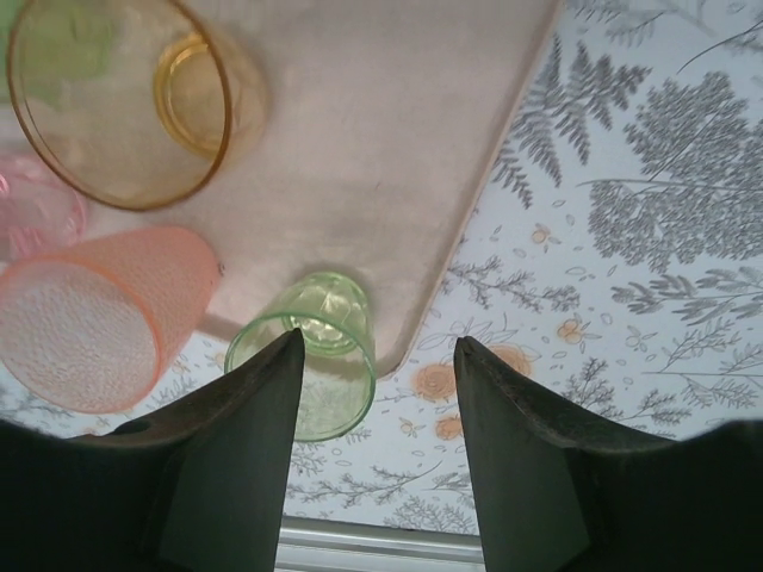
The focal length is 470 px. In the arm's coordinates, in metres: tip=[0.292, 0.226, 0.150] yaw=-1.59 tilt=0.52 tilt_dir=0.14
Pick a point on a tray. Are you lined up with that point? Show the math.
Tray: at (398, 92)
Where the gripper would land: (403, 237)
Gap right in the picture ~ -0.004 m
Gap up in the picture ~ 0.079 m
Picture right, in the arm's axes = (cos(yaw), sin(yaw)) = (cos(-1.59), sin(-1.59)) = (-0.019, -1.000)
Picture up, in the arm's axes = (-sin(yaw), cos(yaw)) = (1.000, -0.019)
Move = gap right * picture right + gap up * picture up = -0.004 * (-0.019, -1.000) + 0.079 * (1.000, -0.019) = (0.079, 0.002) m
Goal = tip + move = (0.292, 0.226) + (0.079, 0.002) = (0.371, 0.228) m
Length of the move = sqrt(0.079**2 + 0.002**2) = 0.079 m
Lined up (within 0.02 m)? 0.079 >= 0.02, so no
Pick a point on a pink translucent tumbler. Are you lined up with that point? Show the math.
Pink translucent tumbler: at (99, 315)
Where the gripper would land: (403, 237)
Gap right in the picture ~ -0.123 m
Gap up in the picture ~ -0.012 m
Picture right, in the arm's axes = (cos(yaw), sin(yaw)) = (cos(-1.59), sin(-1.59)) = (-0.019, -1.000)
Picture up, in the arm's axes = (-sin(yaw), cos(yaw)) = (1.000, -0.019)
Move = gap right * picture right + gap up * picture up = -0.123 * (-0.019, -1.000) + (-0.012) * (1.000, -0.019) = (-0.010, 0.123) m
Goal = tip + move = (0.292, 0.226) + (-0.010, 0.123) = (0.282, 0.349) m
Length of the move = sqrt((-0.010)**2 + 0.123**2) = 0.123 m
Lined up (within 0.02 m)? 0.123 >= 0.02, so no
